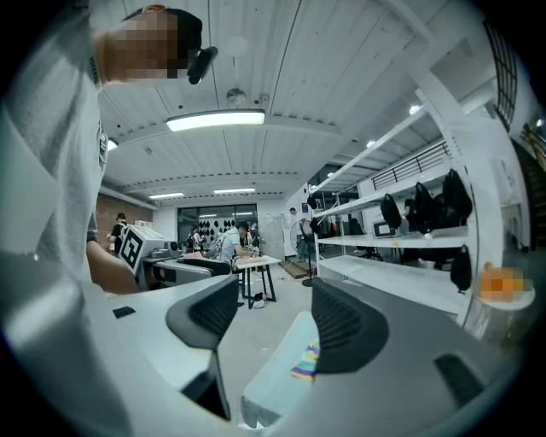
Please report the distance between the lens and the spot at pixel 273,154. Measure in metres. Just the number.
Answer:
2.66
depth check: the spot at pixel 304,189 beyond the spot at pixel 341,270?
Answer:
yes
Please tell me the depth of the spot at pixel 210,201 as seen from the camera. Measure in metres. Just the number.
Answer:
4.74
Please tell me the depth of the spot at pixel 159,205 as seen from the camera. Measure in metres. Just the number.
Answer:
4.20
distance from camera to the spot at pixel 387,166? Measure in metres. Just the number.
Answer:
1.24
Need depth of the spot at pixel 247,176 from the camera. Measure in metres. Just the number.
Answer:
3.49
